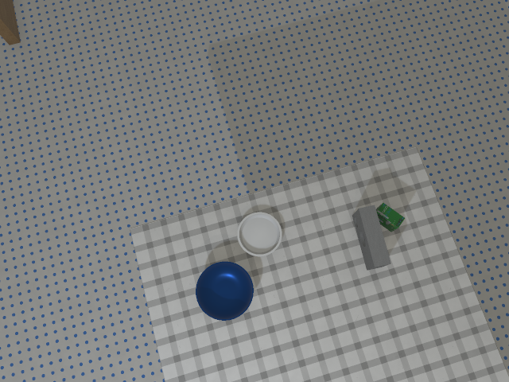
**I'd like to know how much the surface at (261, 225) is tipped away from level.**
0 deg

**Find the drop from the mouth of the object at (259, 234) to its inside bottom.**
0.013m

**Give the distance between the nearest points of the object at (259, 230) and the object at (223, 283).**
0.042m

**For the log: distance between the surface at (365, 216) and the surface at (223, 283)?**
0.361m

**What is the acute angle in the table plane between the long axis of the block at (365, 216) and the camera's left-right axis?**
78 deg

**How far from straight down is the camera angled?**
15 deg

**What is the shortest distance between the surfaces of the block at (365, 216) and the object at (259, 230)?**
0.176m

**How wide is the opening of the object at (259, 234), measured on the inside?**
0.096m

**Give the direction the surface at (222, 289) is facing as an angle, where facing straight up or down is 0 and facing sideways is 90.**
0 deg

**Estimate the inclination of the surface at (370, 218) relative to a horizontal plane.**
0 deg

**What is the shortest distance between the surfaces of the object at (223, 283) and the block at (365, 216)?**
0.269m

